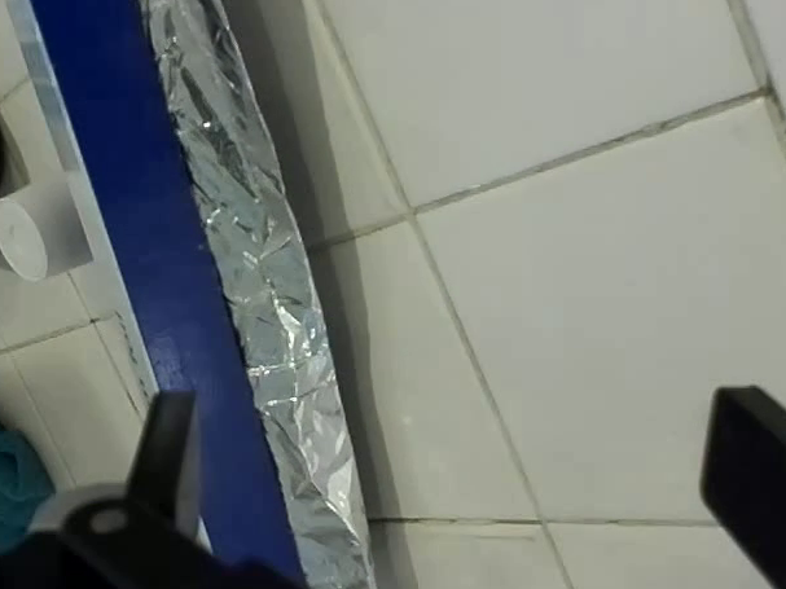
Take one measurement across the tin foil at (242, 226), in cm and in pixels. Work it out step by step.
Real span ≈ 2.9 cm
Edges: (208, 237), (291, 212)
Span in pixels = sqrt((291 - 208)^2 + (237 - 212)^2) = 87 px
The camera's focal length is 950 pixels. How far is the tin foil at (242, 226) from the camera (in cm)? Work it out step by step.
Depth = focal length * real span / span in pixels = 950 * 2.9 / 87 = 31.7 cm
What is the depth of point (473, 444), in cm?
32.8
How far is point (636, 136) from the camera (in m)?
0.24
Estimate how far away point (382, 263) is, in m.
0.32
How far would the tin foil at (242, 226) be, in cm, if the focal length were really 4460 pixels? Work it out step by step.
Depth = focal length * real span / span in pixels = 4460 * 2.9 / 87 = 148.7 cm
